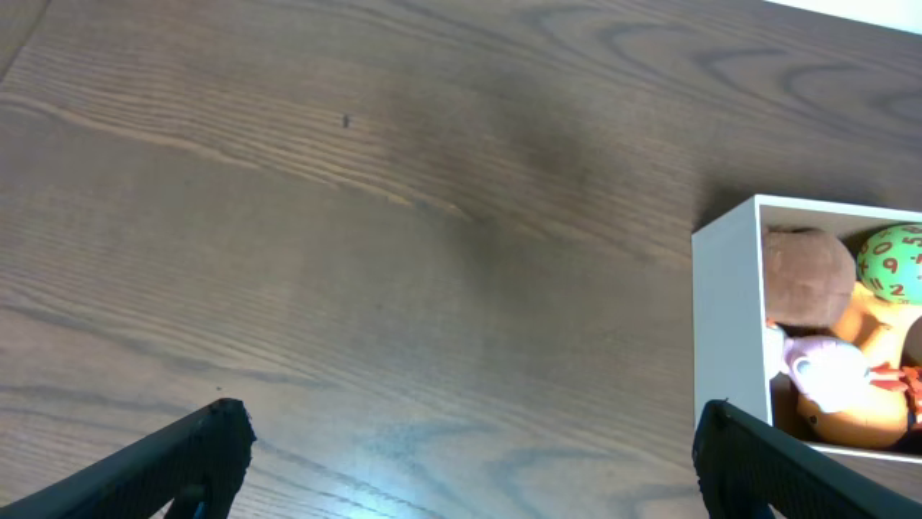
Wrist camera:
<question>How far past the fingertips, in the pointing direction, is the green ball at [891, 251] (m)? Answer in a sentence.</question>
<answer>The axial distance from the jaws to the green ball at [891, 251] is 0.262 m.</answer>
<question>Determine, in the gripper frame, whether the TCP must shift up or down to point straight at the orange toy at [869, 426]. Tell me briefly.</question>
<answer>Move the gripper down.</answer>
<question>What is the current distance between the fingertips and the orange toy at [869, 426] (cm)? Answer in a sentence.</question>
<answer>The orange toy at [869, 426] sits 42.7 cm from the gripper's fingertips.</answer>
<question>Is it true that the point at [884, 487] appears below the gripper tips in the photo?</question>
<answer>Yes.</answer>
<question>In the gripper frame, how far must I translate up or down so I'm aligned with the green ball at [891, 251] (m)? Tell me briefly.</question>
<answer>Go 0.083 m down.</answer>
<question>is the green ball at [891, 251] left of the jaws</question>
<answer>no</answer>
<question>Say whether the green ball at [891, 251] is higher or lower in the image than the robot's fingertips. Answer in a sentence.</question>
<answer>In the image, the green ball at [891, 251] appears higher than the robot's fingertips.</answer>
